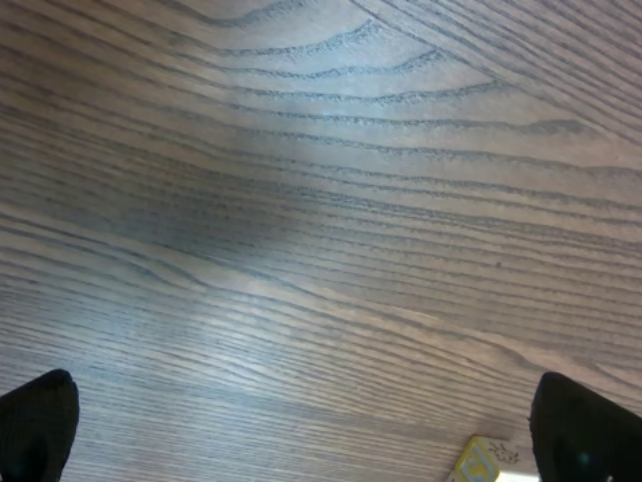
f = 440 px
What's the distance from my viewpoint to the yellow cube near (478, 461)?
281mm
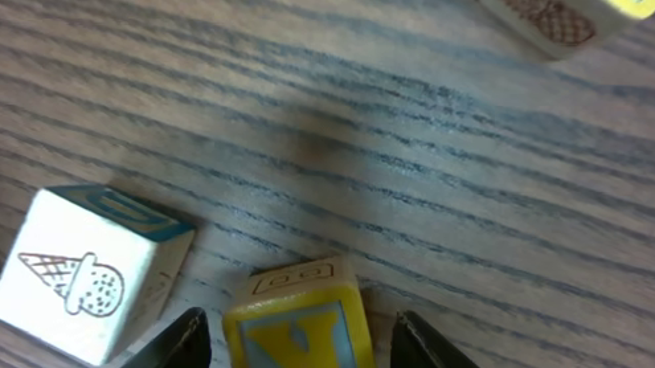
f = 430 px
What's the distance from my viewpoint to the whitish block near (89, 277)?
89mm
